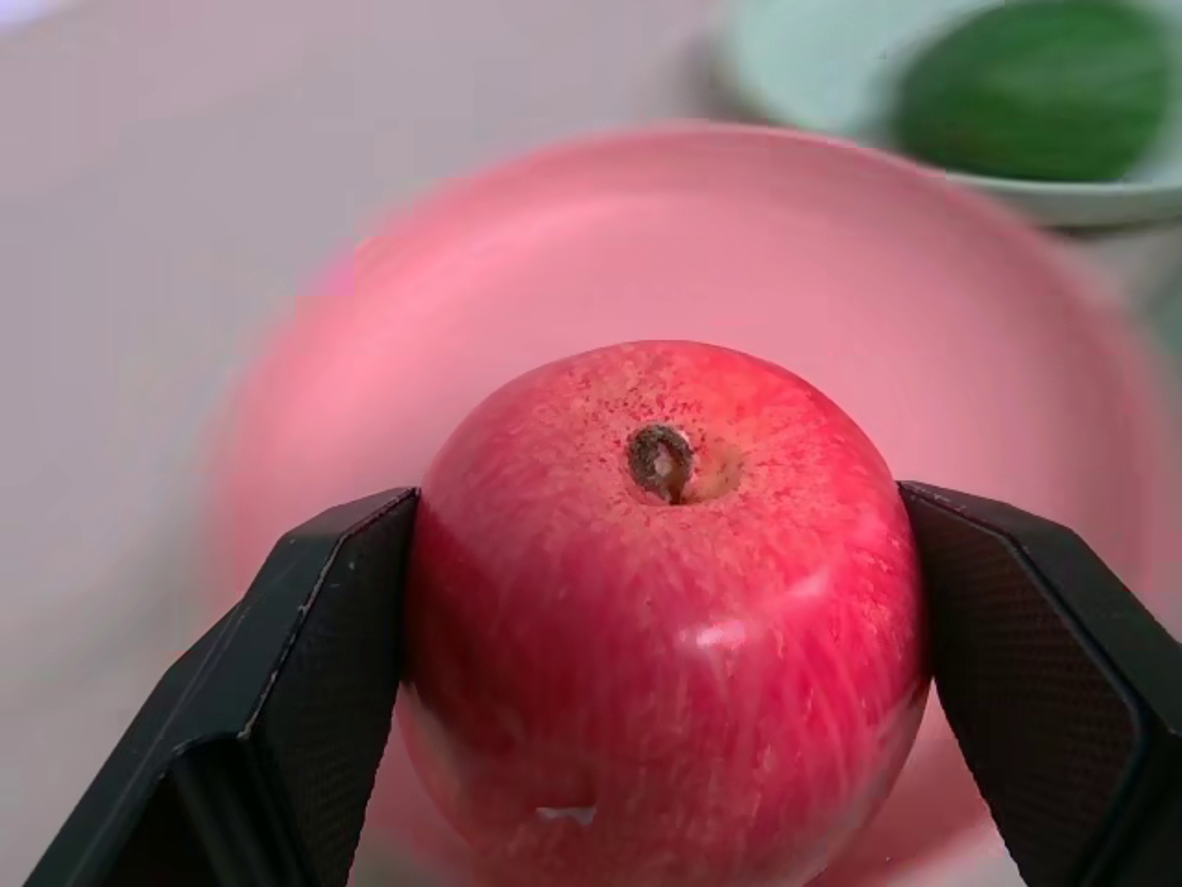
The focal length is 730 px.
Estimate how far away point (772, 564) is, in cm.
7.5
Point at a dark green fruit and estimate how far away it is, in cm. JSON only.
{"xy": [1053, 91], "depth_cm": 18.1}
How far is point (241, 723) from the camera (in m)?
0.057
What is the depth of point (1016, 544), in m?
0.073
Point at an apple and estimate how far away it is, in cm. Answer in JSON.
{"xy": [667, 688], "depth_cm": 6.9}
